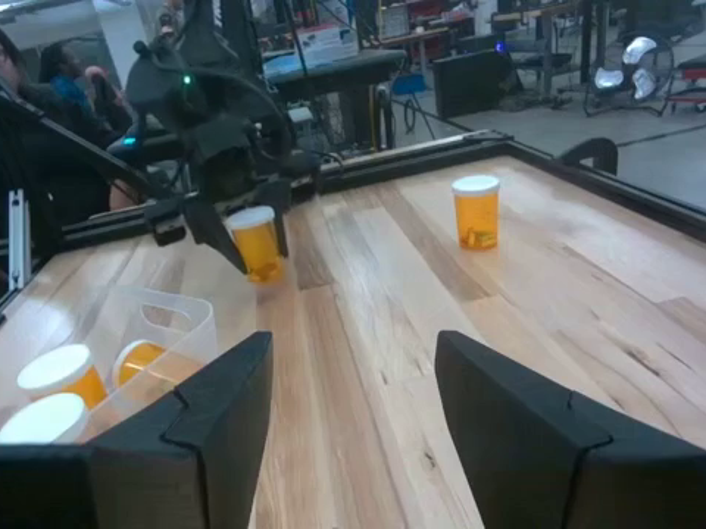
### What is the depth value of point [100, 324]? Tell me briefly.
The camera sees point [100, 324] at a depth of 48.0 cm.

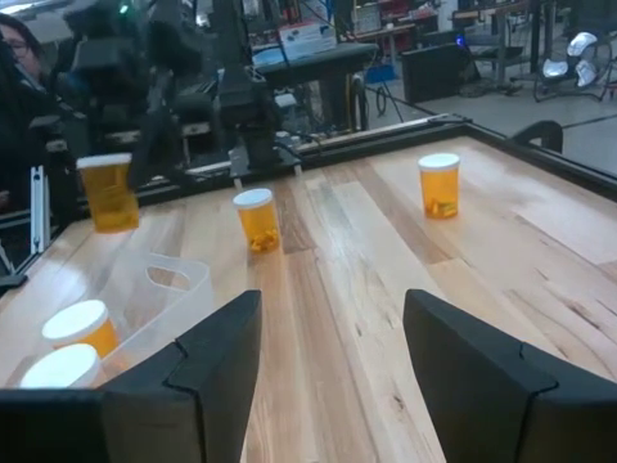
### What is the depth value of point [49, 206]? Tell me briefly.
The camera sees point [49, 206] at a depth of 68.1 cm.

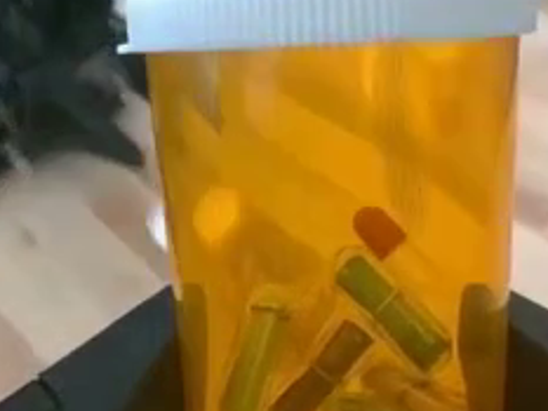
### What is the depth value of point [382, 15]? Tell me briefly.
The camera sees point [382, 15] at a depth of 7.2 cm.

